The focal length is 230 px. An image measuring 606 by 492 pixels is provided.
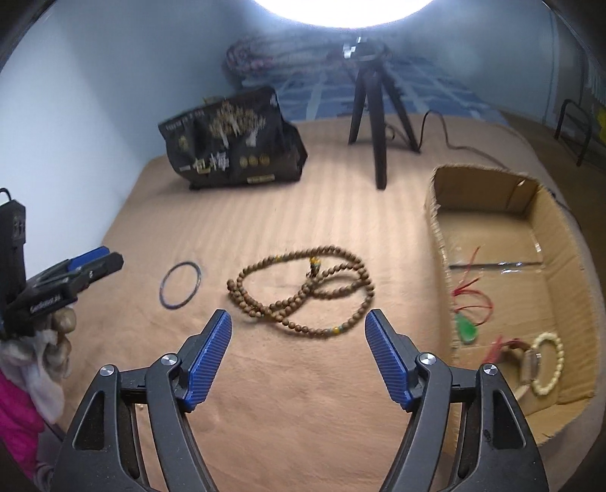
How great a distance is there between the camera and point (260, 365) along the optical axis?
0.197 m

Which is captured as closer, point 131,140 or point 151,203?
point 151,203

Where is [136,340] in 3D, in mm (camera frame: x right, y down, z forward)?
(-220, 120, 244)

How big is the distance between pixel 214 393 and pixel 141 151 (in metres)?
0.657

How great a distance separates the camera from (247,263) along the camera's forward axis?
0.271 metres

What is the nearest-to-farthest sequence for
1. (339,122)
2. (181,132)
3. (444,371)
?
(444,371) → (181,132) → (339,122)

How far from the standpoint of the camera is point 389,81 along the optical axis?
229 millimetres

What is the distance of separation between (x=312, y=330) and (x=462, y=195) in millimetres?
220

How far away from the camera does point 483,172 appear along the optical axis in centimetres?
18.3

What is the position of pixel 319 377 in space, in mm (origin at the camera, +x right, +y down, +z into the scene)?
(19, 108, 179)

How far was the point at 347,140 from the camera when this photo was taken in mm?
377

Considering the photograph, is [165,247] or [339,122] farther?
[339,122]

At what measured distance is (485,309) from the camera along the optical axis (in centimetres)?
16.2

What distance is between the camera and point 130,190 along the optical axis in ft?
1.649

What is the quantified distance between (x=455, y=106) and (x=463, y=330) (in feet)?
1.920

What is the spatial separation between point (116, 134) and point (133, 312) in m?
0.492

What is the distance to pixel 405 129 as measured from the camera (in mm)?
291

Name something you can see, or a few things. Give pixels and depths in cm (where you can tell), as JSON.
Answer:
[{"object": "cardboard box", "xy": [503, 189]}, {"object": "cream bead bracelet", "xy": [547, 363]}, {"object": "green pendant", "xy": [466, 328], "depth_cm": 15.8}, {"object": "bangle", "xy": [180, 285]}, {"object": "long brown bead necklace", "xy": [303, 291]}]
